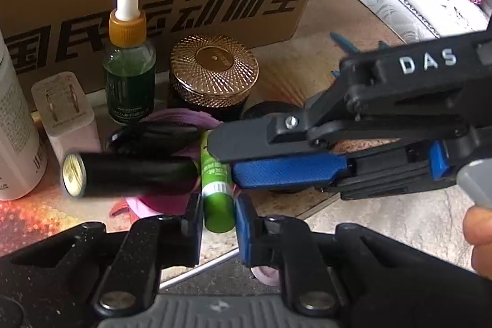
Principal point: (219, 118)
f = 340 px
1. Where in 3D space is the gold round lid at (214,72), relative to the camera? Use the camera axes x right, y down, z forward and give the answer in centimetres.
-0.2, -3.1, 21.0
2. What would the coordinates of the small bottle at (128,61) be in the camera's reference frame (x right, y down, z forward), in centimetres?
-5.0, -3.4, 18.5
